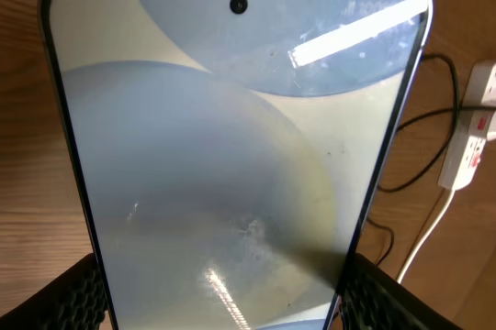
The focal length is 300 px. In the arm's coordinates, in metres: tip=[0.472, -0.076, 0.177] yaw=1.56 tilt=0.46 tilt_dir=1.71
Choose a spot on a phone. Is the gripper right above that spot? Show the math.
Phone: at (232, 96)
Spot straight below the gripper: (211, 270)
Gap right in the picture ≈ -0.002 m
Gap up in the picture ≈ 0.057 m
Picture right, in the arm's axes = (cos(yaw), sin(yaw)) = (cos(1.56), sin(1.56)) = (0.011, 1.000)
Picture up, in the arm's axes = (-sin(yaw), cos(yaw)) = (-1.000, 0.011)
Move = gap right × picture right + gap up × picture up = -0.002 × (0.011, 1.000) + 0.057 × (-1.000, 0.011) = (-0.057, -0.001) m
New position = tip + move = (0.472, -0.076) + (-0.057, -0.001) = (0.415, -0.077) m
Length of the move = √((-0.057)² + (-0.001)²) = 0.057 m
Lined up (within 0.02 m)? 0.057 ≥ 0.02, so no
